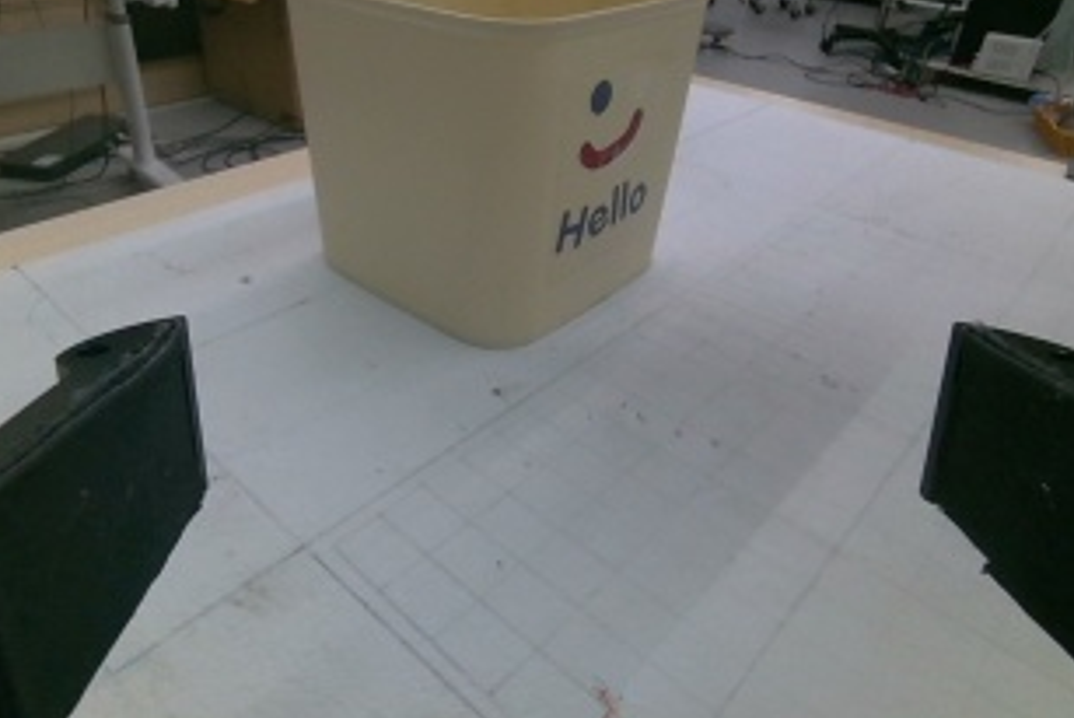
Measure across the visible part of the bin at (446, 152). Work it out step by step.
True size ~ 18.1 cm
Opposite edges: (305, 117), (668, 174)
Apparent size = sqrt((668 - 305)**2 + (174 - 117)**2) = 367 px
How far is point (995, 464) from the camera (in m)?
0.085
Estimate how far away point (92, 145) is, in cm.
199.9
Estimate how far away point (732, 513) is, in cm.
27.6
